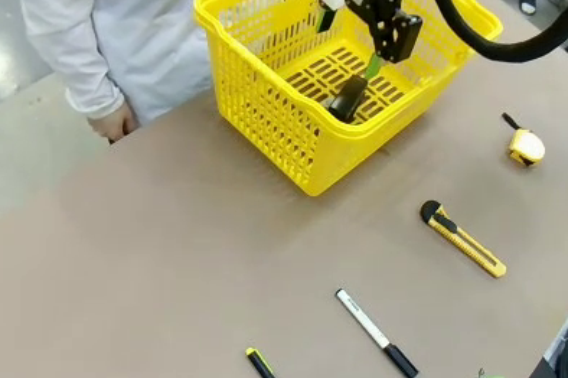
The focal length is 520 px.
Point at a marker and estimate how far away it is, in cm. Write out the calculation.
Position in the image: (385, 345)
Edges: (337, 290), (414, 376)
Span in the image = √((414 − 337)² + (376 − 290)²) = 115 px
Actual span ≈ 13.7 cm
Depth = focal length × actual span / span in the image = 520 × 13.7 / 115 = 61.9 cm
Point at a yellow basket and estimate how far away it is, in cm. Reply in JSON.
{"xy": [289, 121], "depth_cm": 56.0}
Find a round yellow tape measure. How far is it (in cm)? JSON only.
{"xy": [526, 147], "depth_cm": 76.5}
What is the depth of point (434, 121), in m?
0.782
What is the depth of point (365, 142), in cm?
59.6
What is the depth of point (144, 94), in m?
0.870
